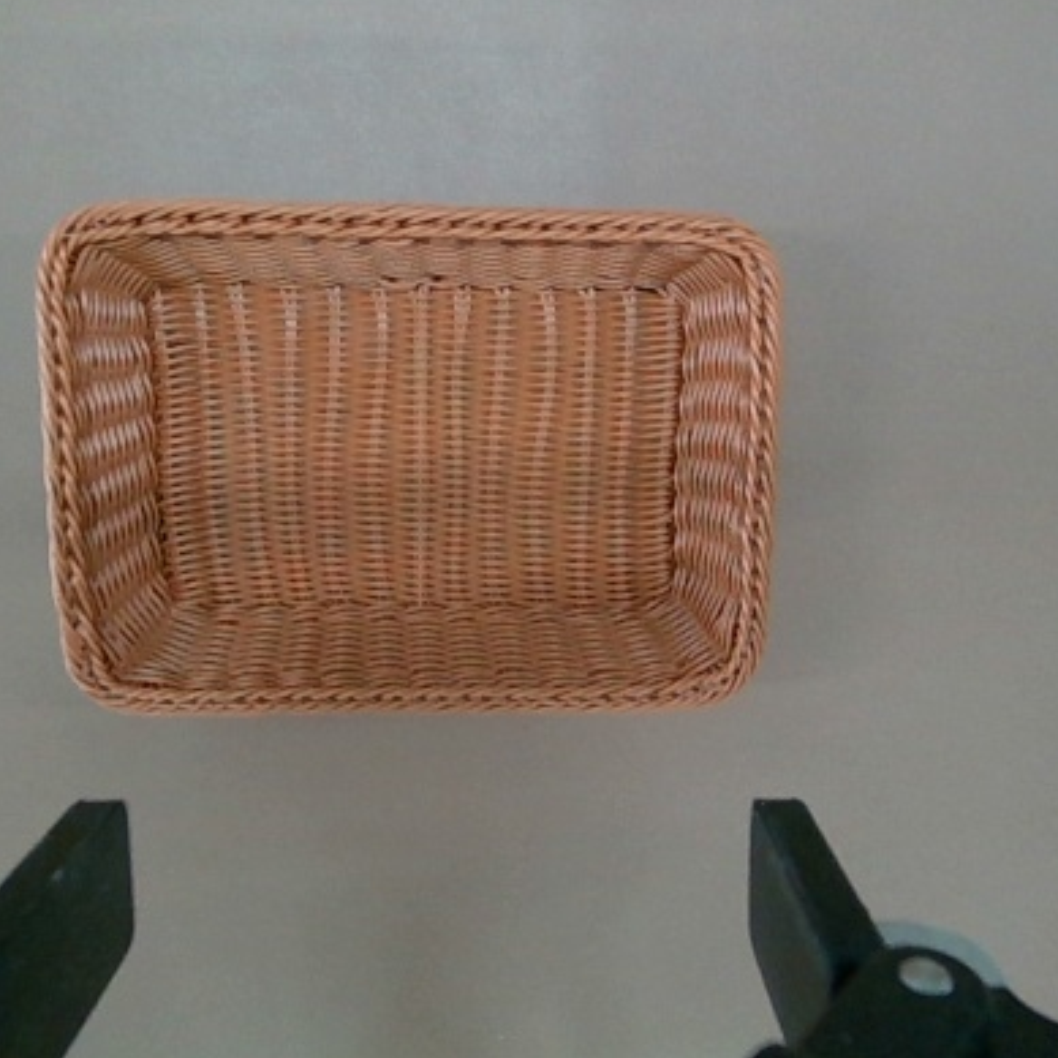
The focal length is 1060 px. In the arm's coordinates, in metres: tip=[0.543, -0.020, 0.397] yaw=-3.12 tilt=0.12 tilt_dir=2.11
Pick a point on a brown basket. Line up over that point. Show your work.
Brown basket: pixel (382, 455)
Where the gripper would land: (444, 402)
Error right in the image: about -0.034 m
Error up in the image: about -0.026 m
Image right, in the arm's axes = (cos(yaw), sin(yaw)) = (cos(-3.12), sin(-3.12)) = (-1.000, -0.022)
Image up, in the arm's axes = (-sin(yaw), cos(yaw)) = (0.022, -1.000)
Move = error right * image right + error up * image up = -0.034 * (-1.000, -0.022) + (-0.026) * (0.022, -1.000) = (0.033, 0.027) m
Target = tip + move = (0.543, -0.020) + (0.033, 0.027) = (0.576, 0.007) m
Length of the move = sqrt(0.033^2 + 0.027^2) = 0.043 m
Lined up before moving (within 0.02 m)? 0.043 >= 0.02, so no
